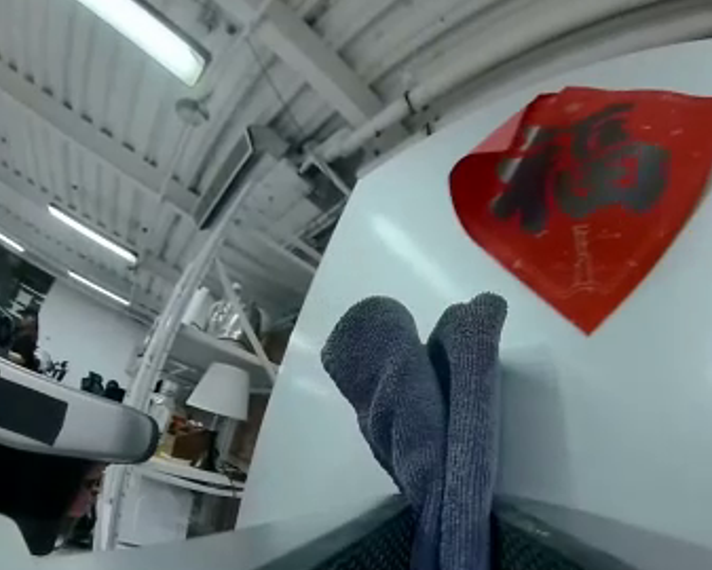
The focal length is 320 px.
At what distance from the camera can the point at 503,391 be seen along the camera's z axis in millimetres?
116

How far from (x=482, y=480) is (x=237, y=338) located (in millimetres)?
1158

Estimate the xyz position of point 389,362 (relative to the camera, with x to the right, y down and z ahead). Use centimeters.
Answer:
(1.1, 2.6, 10.6)

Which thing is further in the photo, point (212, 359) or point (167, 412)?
point (212, 359)

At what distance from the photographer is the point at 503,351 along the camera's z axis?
4.99 inches

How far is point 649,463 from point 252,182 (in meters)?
1.328

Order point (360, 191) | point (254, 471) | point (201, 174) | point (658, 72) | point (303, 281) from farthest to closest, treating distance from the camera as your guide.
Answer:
point (201, 174) > point (303, 281) > point (360, 191) > point (254, 471) > point (658, 72)

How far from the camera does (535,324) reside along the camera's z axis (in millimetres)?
121

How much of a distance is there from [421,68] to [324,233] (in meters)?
1.178

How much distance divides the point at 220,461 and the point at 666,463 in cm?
126.0

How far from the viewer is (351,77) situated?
155.8cm

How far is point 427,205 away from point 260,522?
0.268 metres

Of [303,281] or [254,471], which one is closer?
[254,471]

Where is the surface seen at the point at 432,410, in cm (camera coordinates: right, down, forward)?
(2.3, 3.9, 9.3)

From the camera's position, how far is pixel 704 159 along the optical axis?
0.268 feet

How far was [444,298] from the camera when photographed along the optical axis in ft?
0.566

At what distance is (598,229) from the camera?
0.370 feet

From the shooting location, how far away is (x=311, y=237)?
227.1 cm

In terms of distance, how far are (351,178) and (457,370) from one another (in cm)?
180.2

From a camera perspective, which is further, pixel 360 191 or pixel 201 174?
pixel 201 174

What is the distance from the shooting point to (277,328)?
2.073 metres

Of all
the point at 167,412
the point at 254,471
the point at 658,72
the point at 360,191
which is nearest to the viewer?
the point at 658,72

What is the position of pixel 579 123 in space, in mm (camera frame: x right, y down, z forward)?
(127, -105, 157)
